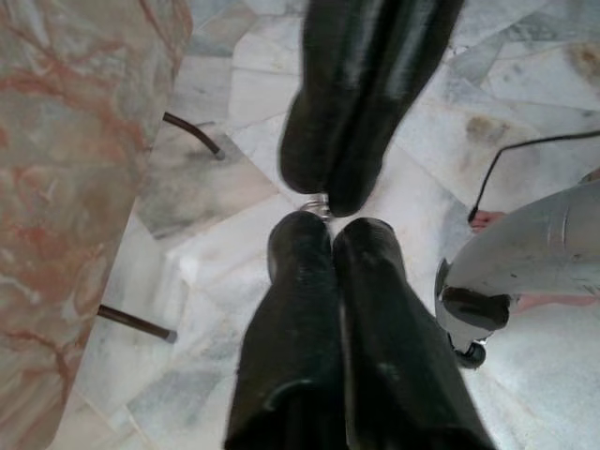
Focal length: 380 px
- Depth check: is pixel 347,209 in front of pixel 219,75 from the camera's point of view?
Options: Yes | No
- Yes
- Find the real distance, not the image one, between pixel 219,75 and pixel 347,209.
Options: 62.2 centimetres | 21.5 centimetres | 36.6 centimetres | 105.8 centimetres
- 105.8 centimetres
- pixel 535,248 further from lens than pixel 78,82
Options: Yes | No
- No
- What depth does the camera see pixel 443,106 at?
Options: 152.0 centimetres | 102.5 centimetres
- 102.5 centimetres
- between pixel 213,129 and pixel 509,42 which is further from camera
Options: pixel 213,129 | pixel 509,42
- pixel 509,42
- How far apart are pixel 443,106 and pixel 78,82 in real space, point to point?
Options: 19.5 centimetres | 87.3 centimetres | 41.3 centimetres | 184.6 centimetres
- 87.3 centimetres
